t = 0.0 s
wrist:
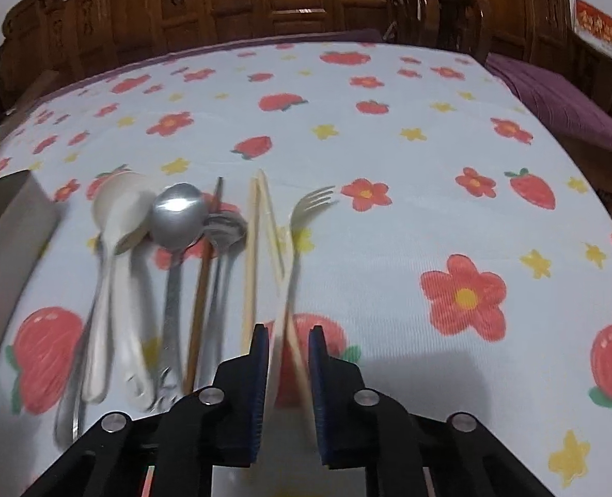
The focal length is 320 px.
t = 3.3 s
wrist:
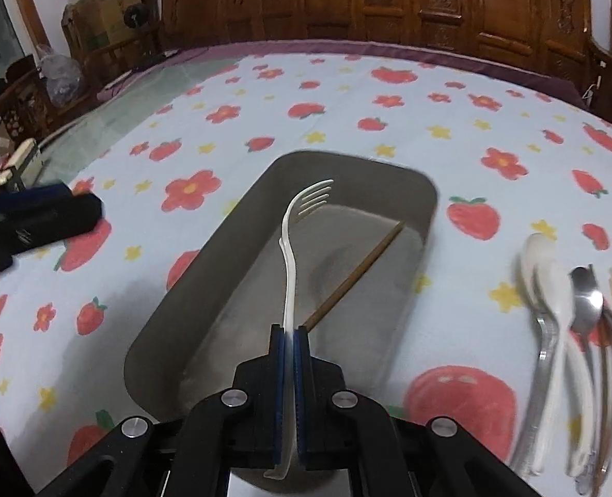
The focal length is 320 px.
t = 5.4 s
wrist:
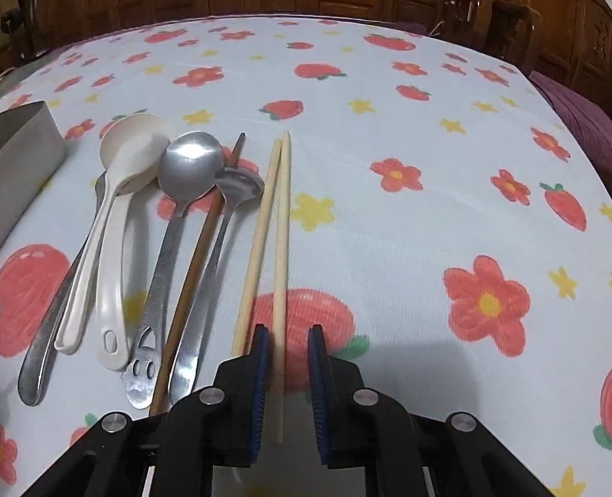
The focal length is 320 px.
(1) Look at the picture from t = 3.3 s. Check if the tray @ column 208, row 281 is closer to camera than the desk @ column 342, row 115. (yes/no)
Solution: Yes.
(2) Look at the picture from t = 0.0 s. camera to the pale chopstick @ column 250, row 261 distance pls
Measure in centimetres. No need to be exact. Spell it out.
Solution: Eighteen centimetres.
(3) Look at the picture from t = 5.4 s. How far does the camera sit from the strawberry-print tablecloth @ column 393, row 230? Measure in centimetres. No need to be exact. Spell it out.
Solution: Seventeen centimetres.
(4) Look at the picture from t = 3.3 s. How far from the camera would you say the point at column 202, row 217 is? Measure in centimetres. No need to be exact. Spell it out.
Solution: Twenty-nine centimetres.
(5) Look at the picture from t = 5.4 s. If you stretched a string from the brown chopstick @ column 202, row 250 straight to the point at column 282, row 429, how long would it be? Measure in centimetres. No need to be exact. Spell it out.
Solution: Nine centimetres.
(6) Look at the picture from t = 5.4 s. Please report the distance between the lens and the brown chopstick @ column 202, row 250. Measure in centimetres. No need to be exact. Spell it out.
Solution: Fifteen centimetres.
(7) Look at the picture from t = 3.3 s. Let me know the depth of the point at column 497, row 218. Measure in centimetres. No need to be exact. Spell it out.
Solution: Twenty-four centimetres.
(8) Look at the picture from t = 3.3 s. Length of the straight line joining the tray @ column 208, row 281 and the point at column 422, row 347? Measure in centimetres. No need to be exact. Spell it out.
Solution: Fourteen centimetres.
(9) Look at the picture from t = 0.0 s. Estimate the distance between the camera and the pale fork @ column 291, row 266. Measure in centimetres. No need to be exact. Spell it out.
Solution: Eighteen centimetres.
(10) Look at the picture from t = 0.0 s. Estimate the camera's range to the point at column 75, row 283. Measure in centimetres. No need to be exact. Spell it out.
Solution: Eighteen centimetres.
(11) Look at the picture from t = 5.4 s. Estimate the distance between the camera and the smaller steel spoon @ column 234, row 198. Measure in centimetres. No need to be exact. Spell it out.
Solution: Seventeen centimetres.
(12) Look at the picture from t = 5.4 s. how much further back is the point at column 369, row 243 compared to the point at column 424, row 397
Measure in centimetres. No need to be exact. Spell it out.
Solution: Five centimetres.
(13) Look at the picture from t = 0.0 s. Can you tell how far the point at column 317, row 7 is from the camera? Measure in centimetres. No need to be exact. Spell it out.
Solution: Ninety-one centimetres.
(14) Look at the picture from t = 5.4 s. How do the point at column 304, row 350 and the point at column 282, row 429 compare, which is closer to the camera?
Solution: The point at column 282, row 429.
